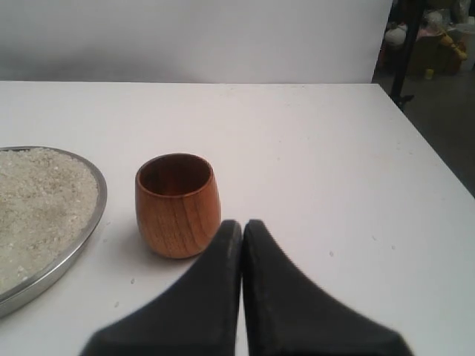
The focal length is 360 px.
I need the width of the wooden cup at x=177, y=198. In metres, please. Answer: Approx. 0.076 metres
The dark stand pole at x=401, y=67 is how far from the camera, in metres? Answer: Approx. 0.743 metres
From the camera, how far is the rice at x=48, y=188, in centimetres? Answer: Approx. 38.5 centimetres
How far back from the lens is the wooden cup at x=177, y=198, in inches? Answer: Approx. 11.8 inches
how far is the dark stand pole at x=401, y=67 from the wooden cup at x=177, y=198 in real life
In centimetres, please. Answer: Approx. 62.5 centimetres
